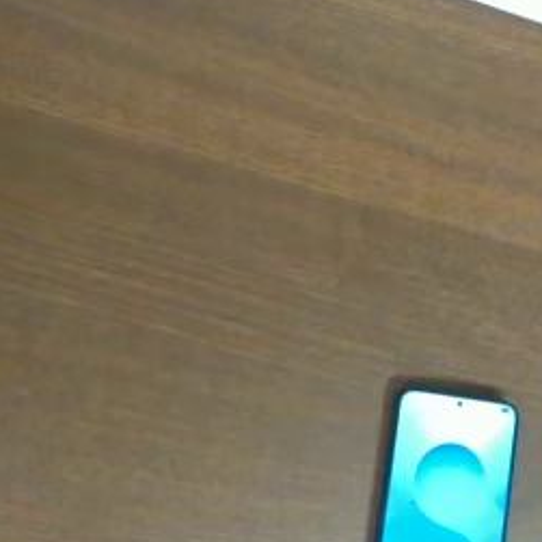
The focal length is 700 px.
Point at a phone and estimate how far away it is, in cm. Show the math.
Location: (450, 465)
Opposite edges: (381, 501), (506, 515)
Apparent size = sqrt((506 - 381)**2 + (515 - 501)**2) = 126 px
Actual size ~ 7.6 cm
Distance from the camera = focal length * actual size / apparent size = 700 * 7.6 / 126 = 42.2 cm
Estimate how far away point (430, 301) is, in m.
0.428
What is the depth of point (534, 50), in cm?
46.3
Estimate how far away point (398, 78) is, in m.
0.442
